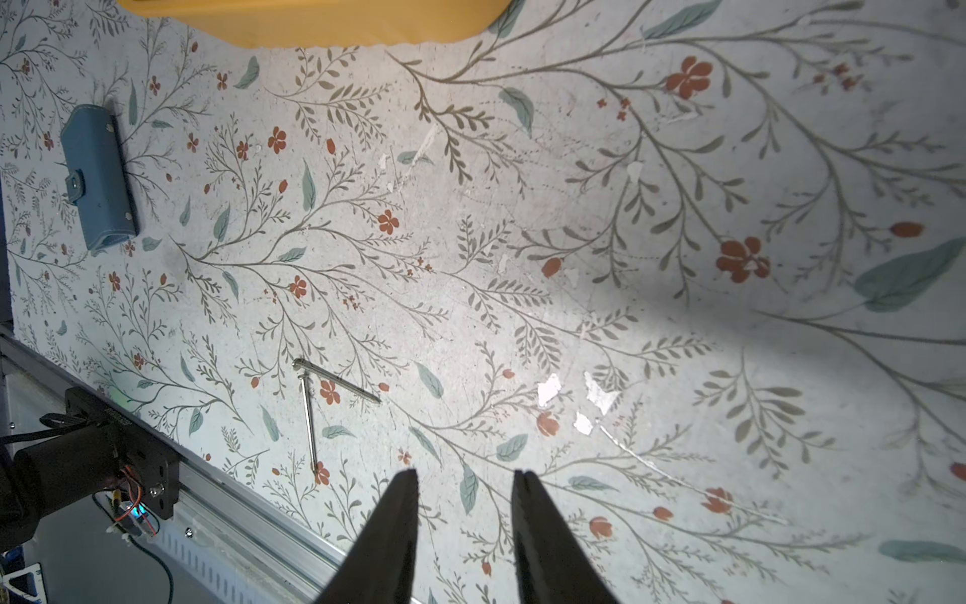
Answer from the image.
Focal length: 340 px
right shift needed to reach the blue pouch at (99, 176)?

No.

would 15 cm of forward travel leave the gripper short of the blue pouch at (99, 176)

Yes.

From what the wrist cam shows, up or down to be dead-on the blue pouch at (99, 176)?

up

